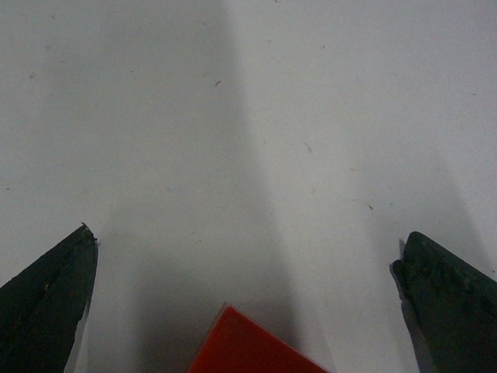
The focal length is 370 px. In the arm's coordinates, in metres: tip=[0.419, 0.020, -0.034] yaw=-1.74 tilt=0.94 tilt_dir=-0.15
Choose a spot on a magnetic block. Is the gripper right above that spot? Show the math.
Magnetic block: pixel (252, 345)
Where the gripper would land: (247, 244)
Offset right in the image: about 0.000 m
Offset up in the image: about -0.024 m
Image right, in the arm's axes = (cos(yaw), sin(yaw)) = (cos(-1.74), sin(-1.74)) = (-0.168, -0.986)
Image up, in the arm's axes = (-sin(yaw), cos(yaw)) = (0.986, -0.168)
Move = offset right * image right + offset up * image up = 0.000 * (-0.168, -0.986) + (-0.024) * (0.986, -0.168) = (-0.024, 0.004) m
Target = tip + move = (0.419, 0.020) + (-0.024, 0.004) = (0.395, 0.024) m
Distance to move = sqrt((-0.024)^2 + 0.004^2) = 0.024 m
Lined up (within 0.02 m)? 0.024 >= 0.02, so no
